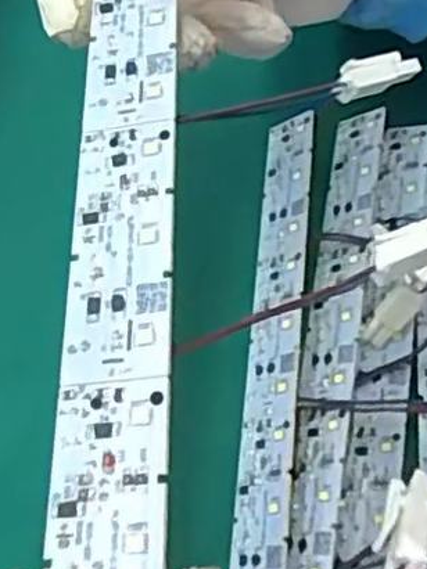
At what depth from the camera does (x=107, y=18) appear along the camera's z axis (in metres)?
0.223

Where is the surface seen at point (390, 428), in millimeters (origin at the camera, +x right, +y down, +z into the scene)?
(61, 49, 302)

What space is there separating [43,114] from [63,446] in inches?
11.31

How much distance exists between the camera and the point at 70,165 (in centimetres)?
42.3

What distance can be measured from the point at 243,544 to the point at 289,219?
0.121 m

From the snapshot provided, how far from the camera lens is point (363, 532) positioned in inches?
11.46

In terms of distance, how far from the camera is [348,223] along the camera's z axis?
13.36 inches

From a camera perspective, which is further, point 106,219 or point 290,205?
point 290,205

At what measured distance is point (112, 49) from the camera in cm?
21.7

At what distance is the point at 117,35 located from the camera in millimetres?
219

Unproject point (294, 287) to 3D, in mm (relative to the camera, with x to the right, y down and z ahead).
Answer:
(30, 1, 322)

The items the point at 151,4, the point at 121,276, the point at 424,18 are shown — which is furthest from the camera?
the point at 424,18

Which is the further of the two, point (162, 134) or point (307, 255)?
point (307, 255)

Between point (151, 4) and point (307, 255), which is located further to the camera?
point (307, 255)

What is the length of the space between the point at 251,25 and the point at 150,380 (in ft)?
0.390

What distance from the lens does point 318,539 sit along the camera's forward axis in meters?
0.286

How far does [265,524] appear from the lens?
29.0cm

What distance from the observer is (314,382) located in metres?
0.317

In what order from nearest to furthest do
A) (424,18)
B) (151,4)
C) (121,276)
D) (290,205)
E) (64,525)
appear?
(64,525)
(121,276)
(151,4)
(424,18)
(290,205)

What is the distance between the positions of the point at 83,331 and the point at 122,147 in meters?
0.047

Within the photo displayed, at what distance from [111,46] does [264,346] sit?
5.53 inches

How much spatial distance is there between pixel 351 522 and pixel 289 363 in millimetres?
56

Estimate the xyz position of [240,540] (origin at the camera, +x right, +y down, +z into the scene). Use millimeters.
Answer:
(9, 84, 295)
